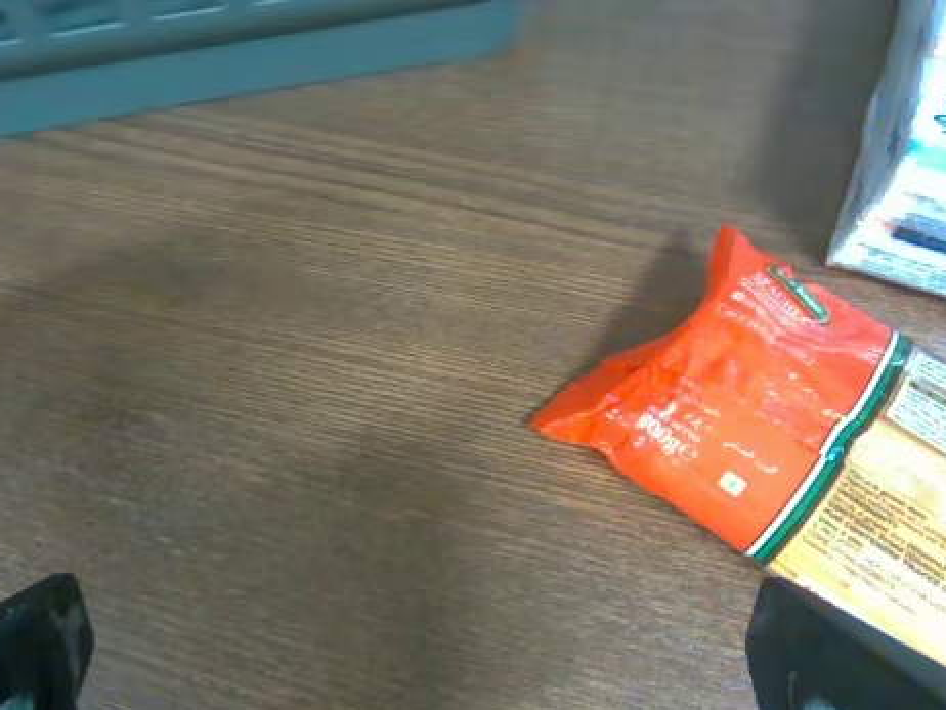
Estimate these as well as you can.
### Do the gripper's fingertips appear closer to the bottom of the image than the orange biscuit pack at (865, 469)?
Yes

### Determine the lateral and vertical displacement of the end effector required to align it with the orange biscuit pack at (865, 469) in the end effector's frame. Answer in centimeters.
Right: 11.1 cm; down: 2.1 cm

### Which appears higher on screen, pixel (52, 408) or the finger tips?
Pixel (52, 408)

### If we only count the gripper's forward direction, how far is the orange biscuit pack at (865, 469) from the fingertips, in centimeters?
6.8 cm

